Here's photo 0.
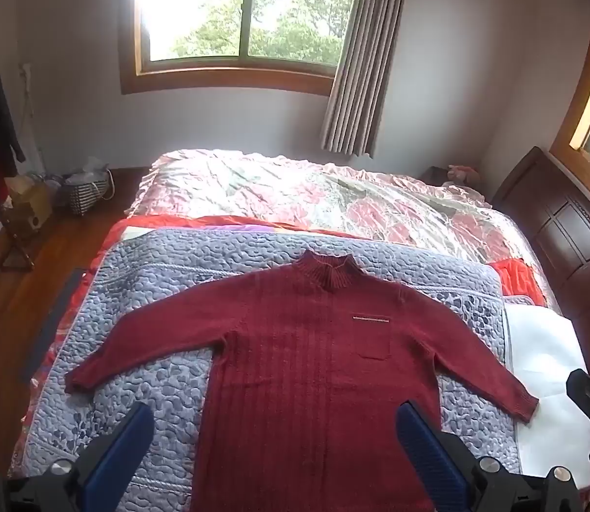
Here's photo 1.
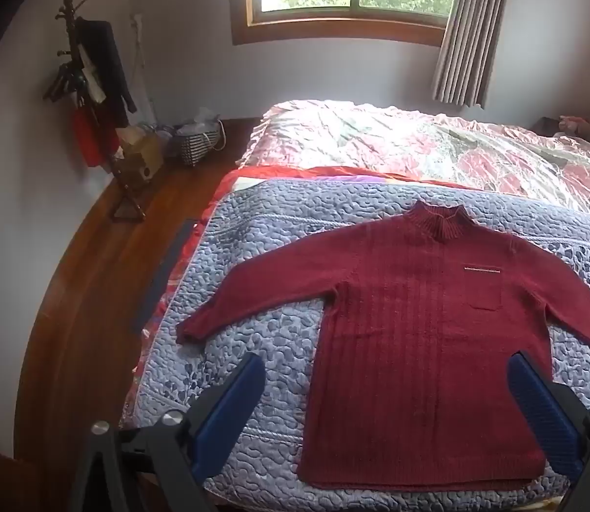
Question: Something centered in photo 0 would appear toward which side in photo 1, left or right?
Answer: Right

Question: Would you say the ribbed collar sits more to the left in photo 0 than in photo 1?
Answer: Yes

